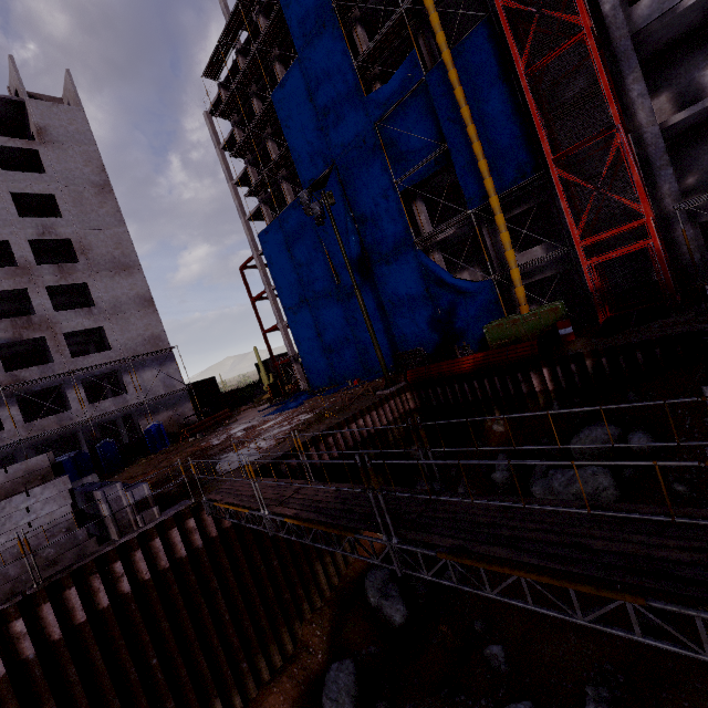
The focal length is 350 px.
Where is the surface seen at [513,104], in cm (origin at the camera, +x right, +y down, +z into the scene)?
(792, -1235, 1753)

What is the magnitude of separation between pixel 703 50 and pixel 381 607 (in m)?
28.3

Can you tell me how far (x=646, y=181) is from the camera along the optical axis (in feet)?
63.5

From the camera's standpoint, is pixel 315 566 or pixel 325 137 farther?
pixel 325 137

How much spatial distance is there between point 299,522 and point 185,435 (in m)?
25.3

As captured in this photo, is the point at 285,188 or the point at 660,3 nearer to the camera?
the point at 660,3

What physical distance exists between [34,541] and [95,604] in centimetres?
224

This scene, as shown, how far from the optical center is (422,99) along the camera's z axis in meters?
20.8

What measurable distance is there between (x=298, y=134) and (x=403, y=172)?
10317 mm

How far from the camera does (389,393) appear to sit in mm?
18734

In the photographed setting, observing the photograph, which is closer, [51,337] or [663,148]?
[663,148]

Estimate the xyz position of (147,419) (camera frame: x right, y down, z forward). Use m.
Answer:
(-18.28, 5.83, 31.36)

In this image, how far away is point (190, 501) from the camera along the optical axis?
443 inches

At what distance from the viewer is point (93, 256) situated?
3148 centimetres

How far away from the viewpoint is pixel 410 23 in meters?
21.3

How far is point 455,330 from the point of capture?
74.4ft

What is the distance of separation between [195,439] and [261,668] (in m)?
19.3

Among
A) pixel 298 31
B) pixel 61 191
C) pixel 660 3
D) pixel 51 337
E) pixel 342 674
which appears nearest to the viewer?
pixel 342 674

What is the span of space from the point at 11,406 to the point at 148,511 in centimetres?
2432

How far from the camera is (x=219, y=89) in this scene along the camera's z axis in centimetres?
3519

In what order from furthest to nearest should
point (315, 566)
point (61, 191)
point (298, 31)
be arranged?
point (61, 191), point (298, 31), point (315, 566)

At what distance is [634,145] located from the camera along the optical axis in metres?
16.4

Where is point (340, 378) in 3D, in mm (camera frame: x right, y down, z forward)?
(-1233, 2219, 31562)
